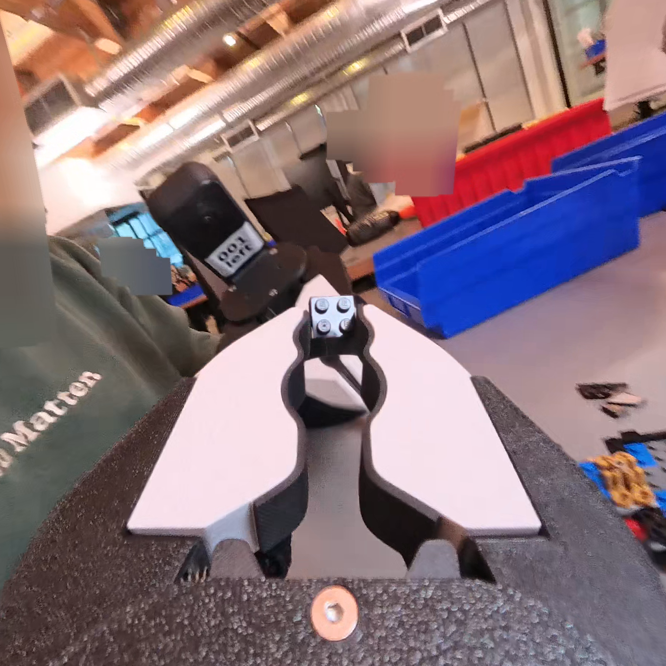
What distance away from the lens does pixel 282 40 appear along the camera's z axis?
4.99m

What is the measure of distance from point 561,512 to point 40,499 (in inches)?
11.67

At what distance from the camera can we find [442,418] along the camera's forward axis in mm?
83

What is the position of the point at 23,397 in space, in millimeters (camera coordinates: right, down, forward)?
(-210, 44, 268)

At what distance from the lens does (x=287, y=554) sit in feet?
0.88

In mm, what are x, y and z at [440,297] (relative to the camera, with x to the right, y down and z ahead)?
(123, -41, 453)

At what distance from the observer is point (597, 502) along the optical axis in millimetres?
66

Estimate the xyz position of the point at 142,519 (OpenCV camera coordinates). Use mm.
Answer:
(-31, 30, 64)

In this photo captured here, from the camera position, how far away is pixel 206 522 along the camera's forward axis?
0.06 m

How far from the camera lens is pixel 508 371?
0.36m

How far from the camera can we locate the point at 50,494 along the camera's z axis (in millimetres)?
253

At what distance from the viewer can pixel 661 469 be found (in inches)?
7.30

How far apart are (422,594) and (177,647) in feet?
0.10

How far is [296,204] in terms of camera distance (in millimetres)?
1424

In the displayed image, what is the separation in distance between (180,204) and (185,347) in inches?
11.10
